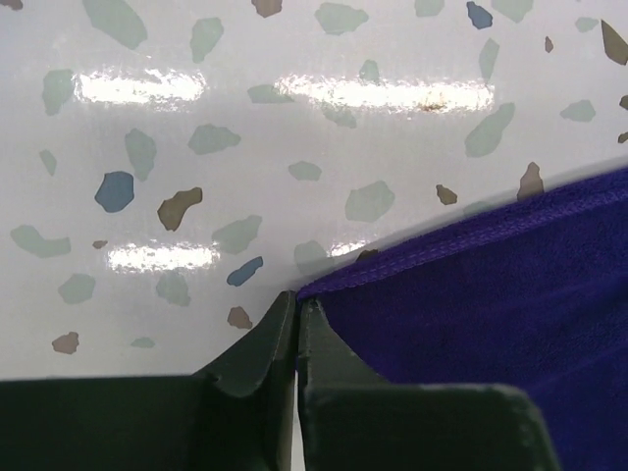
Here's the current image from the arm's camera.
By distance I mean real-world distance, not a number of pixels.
**What distance separates pixel 320,243 from pixel 558,375? Answer in a sentence.**
The Euclidean distance from pixel 320,243 to pixel 558,375 measures 12.8 cm.

**What distance separates pixel 389,103 from pixel 565,229? Answer in a sentence.**
The Euclidean distance from pixel 389,103 to pixel 565,229 measures 8.9 cm.

**What distance separates pixel 419,338 from pixel 278,160? Answer in a sentence.**
The Euclidean distance from pixel 419,338 to pixel 278,160 measures 9.3 cm.

**Work out how far pixel 278,160 is from the camera's viewpoint. Answer in a sentence.**
Pixel 278,160 has a depth from the camera of 13.7 cm.

**Say the depth of pixel 565,229. Answer in a sentence.**
Pixel 565,229 has a depth from the camera of 15.4 cm.

**How much distance separates the camera from pixel 419,338? Answer in a sentence.**
The distance from the camera to pixel 419,338 is 16.1 cm.

**depth from camera for pixel 389,103
Answer in a sentence.**
From where the picture was taken, pixel 389,103 is about 13.6 cm away.

